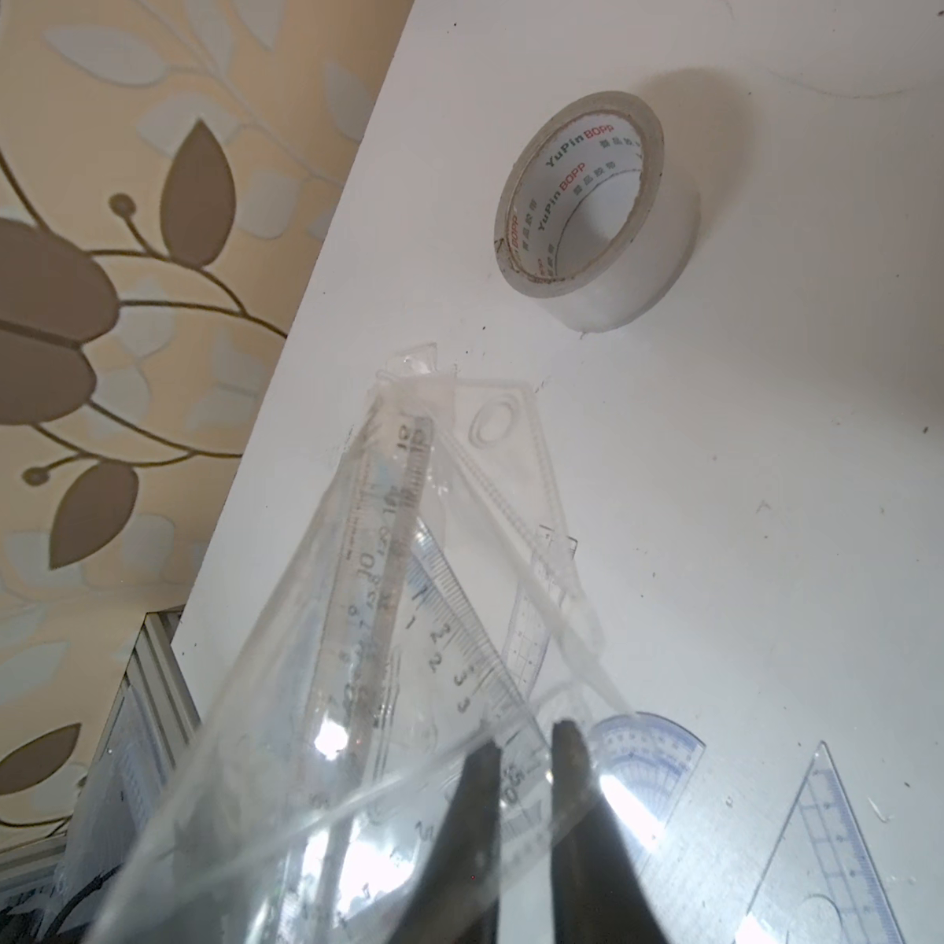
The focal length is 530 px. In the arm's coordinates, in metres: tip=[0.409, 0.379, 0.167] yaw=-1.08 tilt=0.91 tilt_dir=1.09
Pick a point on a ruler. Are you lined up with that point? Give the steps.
Ruler: at (818, 899)
Spot straight below the gripper: (741, 675)
Error right in the picture ≈ 0.020 m
Error up in the picture ≈ -0.071 m
Picture right, in the arm's axes = (cos(yaw), sin(yaw)) = (cos(-1.08), sin(-1.08)) = (0.471, -0.882)
Picture up, in the arm's axes = (-sin(yaw), cos(yaw)) = (0.882, 0.471)
Move = error right × picture right + error up × picture up = 0.020 × (0.471, -0.882) + (-0.071) × (0.882, 0.471) = (-0.053, -0.051) m
New position = tip + move = (0.409, 0.379) + (-0.053, -0.051) = (0.356, 0.328) m
Distance to move = √((-0.053)² + (-0.051)²) = 0.074 m
Lined up (within 0.02 m)? 0.074 ≥ 0.02, so no
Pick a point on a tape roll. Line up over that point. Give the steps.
Tape roll: at (598, 214)
Spot straight below the gripper: (741, 675)
Error right in the picture ≈ -0.056 m
Error up in the picture ≈ 0.228 m
Picture right, in the arm's axes = (cos(yaw), sin(yaw)) = (cos(-1.08), sin(-1.08)) = (0.471, -0.882)
Picture up, in the arm's axes = (-sin(yaw), cos(yaw)) = (0.882, 0.471)
Move = error right × picture right + error up × picture up = -0.056 × (0.471, -0.882) + 0.228 × (0.882, 0.471) = (0.175, 0.157) m
New position = tip + move = (0.409, 0.379) + (0.175, 0.157) = (0.584, 0.536) m
Distance to move = √(0.175² + 0.157²) = 0.235 m
Lined up to begin with (within 0.02 m)? 0.235 ≥ 0.02, so no
